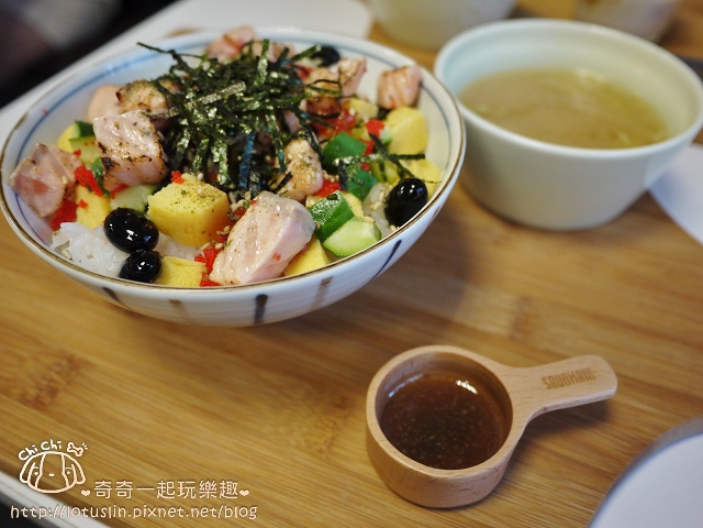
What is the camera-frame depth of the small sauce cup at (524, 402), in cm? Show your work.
Edge pixels: (372, 377), (614, 394)
Real size across the view ≈ 9.8 cm
Size in pixels = √((614 - 372)² + (394 - 377)²) = 243 px
Focal length ≈ 570 px
Depth = focal length × real size / size in pixels = 570 × 9.8 / 243 = 23.0 cm
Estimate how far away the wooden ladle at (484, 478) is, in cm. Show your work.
Edge pixels: (370, 382), (612, 396)
Real size across the view ≈ 9.8 cm
Size in pixels = √((612 - 370)² + (396 - 382)²) = 242 px
Depth = focal length × real size / size in pixels = 570 × 9.8 / 242 = 23.1 cm
